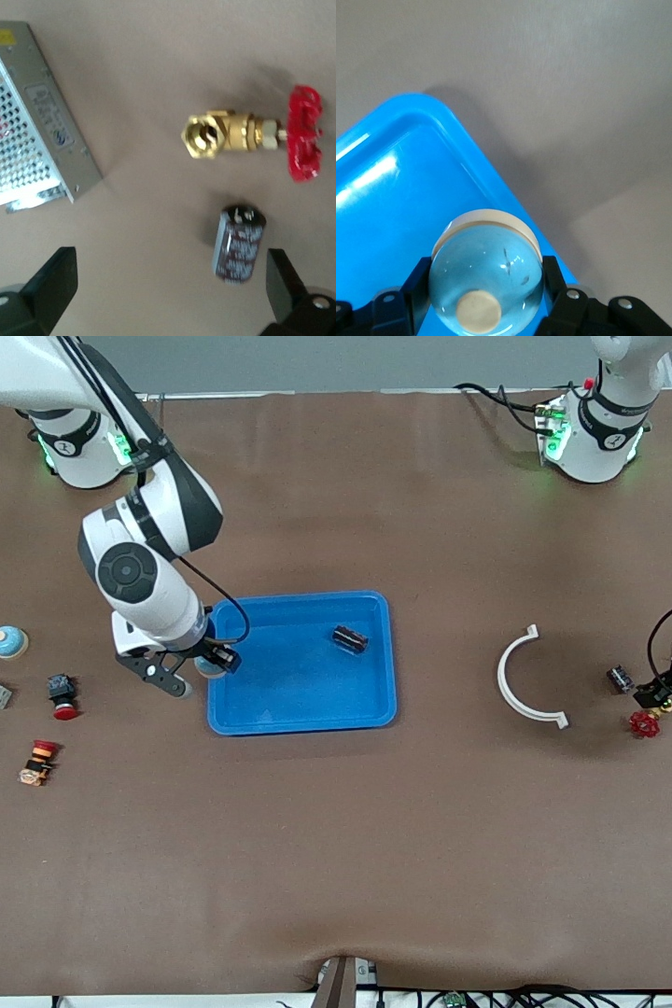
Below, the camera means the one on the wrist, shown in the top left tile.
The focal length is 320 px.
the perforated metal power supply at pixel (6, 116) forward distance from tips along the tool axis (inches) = 2.4
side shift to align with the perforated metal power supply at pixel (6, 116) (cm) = 11.6 left
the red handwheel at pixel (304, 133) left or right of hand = right
